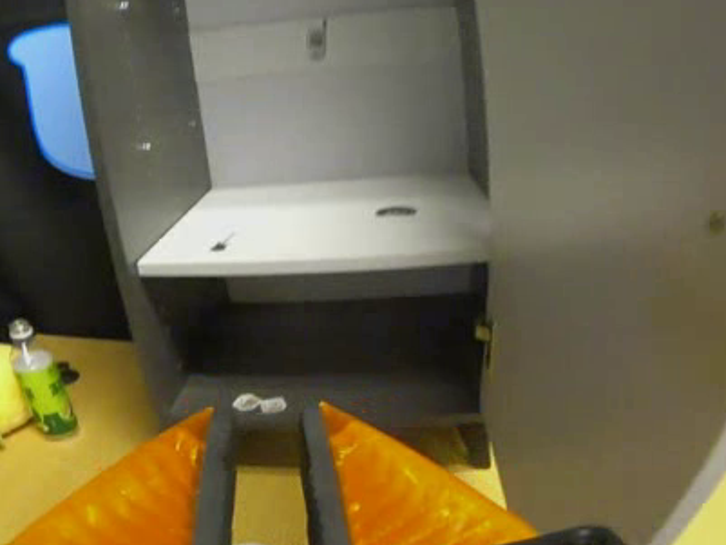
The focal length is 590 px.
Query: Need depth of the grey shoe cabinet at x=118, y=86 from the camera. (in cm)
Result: About 50.2 cm.
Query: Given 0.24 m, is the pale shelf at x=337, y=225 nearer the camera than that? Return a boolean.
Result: False
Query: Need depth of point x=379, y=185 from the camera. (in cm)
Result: It's roughly 73.4 cm from the lens.
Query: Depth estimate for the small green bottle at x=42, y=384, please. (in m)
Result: Looks like 0.683 m.
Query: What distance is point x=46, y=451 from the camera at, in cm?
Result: Around 69.9 cm.
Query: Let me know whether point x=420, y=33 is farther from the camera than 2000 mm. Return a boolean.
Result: False
